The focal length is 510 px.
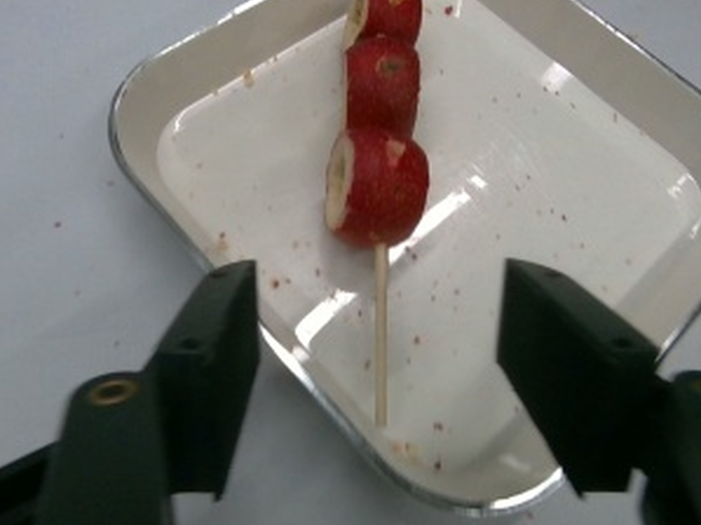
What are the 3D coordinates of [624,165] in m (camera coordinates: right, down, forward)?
(0.088, -0.031, 0.168)

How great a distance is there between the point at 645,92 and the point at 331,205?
0.376 ft

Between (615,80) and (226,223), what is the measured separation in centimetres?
13.6

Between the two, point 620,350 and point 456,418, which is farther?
point 456,418

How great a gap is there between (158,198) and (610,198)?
0.134 meters

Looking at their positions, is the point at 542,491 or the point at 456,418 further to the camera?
the point at 456,418

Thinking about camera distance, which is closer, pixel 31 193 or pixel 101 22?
pixel 31 193

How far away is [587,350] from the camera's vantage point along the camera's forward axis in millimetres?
74

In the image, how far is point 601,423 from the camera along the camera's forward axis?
71 millimetres

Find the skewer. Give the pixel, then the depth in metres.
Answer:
(380, 329), 0.126 metres

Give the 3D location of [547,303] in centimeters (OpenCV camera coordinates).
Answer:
(3.2, 0.7, 8.4)

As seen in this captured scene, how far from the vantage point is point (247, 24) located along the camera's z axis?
0.156 metres

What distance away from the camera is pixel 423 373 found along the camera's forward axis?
131 millimetres

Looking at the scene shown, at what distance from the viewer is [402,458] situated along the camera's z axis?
11.7 cm

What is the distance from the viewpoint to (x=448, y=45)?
0.589 ft

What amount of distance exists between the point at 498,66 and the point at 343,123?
6.1cm

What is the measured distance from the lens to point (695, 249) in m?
0.156

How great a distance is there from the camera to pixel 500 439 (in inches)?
5.00
